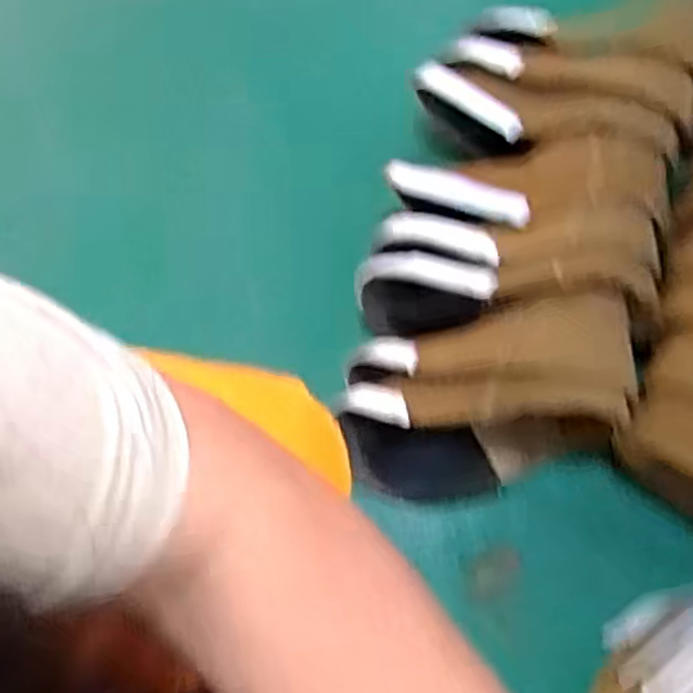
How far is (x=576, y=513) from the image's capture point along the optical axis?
677mm

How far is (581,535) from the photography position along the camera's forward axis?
672 mm

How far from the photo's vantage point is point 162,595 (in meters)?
0.242

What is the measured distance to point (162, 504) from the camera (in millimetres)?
223

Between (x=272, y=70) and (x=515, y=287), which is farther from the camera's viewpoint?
(x=272, y=70)

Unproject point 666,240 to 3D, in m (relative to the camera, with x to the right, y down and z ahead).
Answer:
(0.273, -0.091, 0.667)

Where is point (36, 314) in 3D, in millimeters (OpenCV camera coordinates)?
(-88, -9, 227)

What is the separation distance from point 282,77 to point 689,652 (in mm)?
1056

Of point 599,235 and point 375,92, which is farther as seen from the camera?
point 375,92

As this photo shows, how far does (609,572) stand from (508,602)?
0.293 ft

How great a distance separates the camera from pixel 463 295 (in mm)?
638

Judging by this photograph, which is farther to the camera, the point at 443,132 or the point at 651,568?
the point at 443,132

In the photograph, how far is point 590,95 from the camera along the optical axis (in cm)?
71.9

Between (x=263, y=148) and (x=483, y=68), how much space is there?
67.6 cm

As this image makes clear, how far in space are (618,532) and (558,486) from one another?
0.063m

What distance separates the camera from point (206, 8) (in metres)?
1.272

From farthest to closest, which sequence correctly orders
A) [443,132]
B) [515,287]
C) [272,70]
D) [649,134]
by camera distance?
[272,70] > [443,132] > [649,134] > [515,287]

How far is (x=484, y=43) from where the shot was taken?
2.429 feet

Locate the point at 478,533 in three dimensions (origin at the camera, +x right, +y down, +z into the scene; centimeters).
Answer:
(11.5, 16.4, 68.5)

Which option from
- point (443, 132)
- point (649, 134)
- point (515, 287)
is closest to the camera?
point (515, 287)

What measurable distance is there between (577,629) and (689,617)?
0.088m

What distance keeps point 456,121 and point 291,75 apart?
1.811 ft

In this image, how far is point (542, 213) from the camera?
25.94 inches
